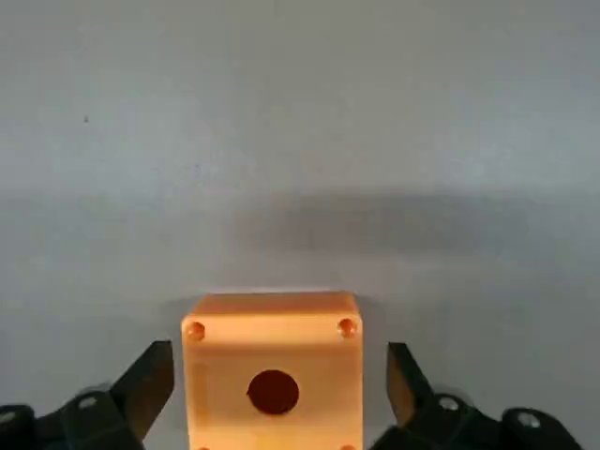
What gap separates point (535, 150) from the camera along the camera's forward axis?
18.0cm

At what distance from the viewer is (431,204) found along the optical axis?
0.596ft

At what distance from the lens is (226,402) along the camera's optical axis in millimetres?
157

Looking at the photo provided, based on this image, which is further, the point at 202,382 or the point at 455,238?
the point at 455,238

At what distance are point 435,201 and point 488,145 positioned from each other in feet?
0.12

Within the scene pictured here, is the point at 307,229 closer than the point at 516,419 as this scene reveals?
No

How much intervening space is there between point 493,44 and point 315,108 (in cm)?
9.1

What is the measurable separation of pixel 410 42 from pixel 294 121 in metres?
0.07

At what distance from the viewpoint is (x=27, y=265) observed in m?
0.18

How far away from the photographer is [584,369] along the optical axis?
193mm

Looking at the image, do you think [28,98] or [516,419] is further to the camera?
[28,98]

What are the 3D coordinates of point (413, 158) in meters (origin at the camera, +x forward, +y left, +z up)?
(0.179, -0.055, 0.035)

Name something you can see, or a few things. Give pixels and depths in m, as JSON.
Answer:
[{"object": "orange box", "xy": [272, 370], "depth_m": 0.157}]

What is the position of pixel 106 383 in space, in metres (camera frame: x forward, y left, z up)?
(0.187, 0.101, -0.080)

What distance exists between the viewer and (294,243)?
0.18m

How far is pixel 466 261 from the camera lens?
18.5cm

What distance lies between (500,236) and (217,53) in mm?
166

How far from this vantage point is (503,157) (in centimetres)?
18.0
